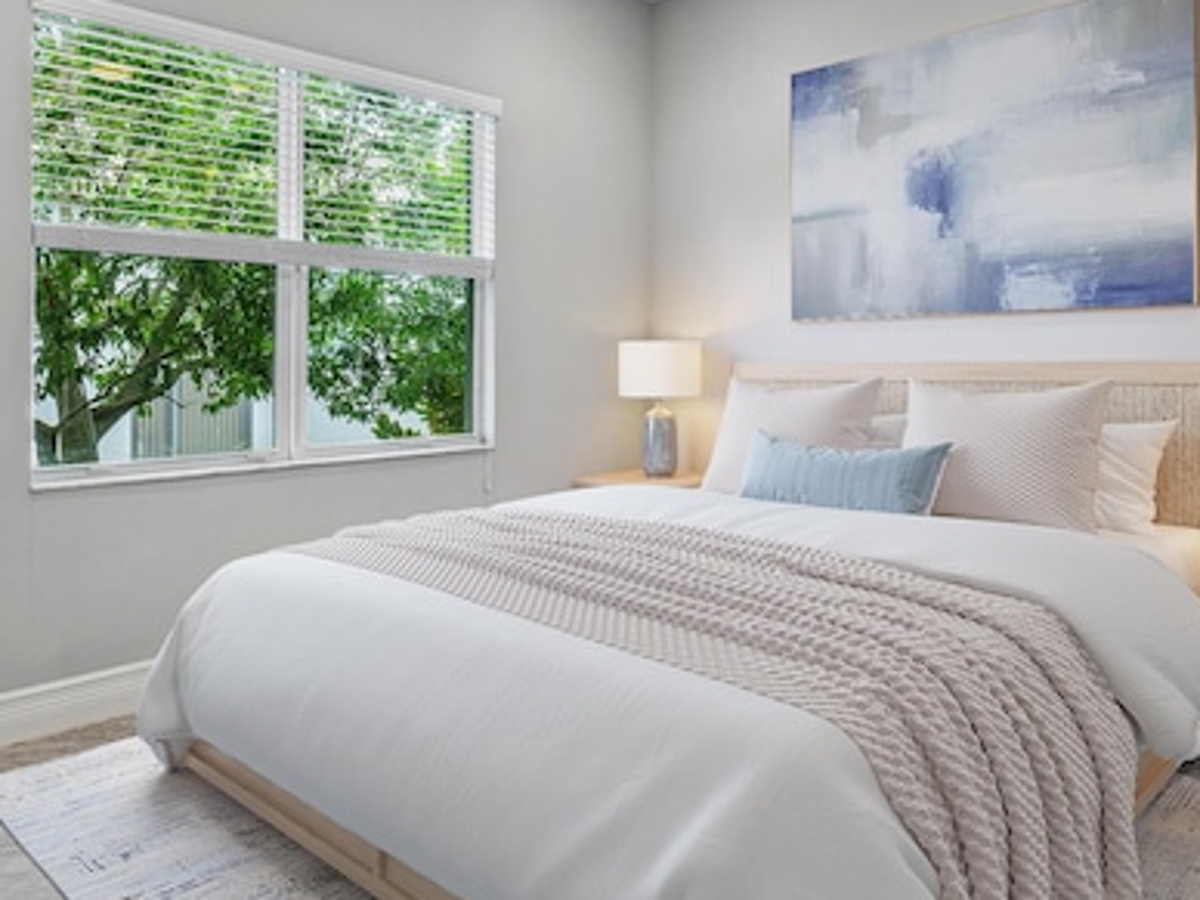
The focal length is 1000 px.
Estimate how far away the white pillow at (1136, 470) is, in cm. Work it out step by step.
Opposite edges: (1141, 421), (1128, 533)
True span: about 35.8 cm
Span in pixels = sqrt((1141 - 1128)^2 + (533 - 421)^2) = 113 px
Depth = focal length * true span / span in pixels = 1000 * 35.8 / 113 = 316.8 cm
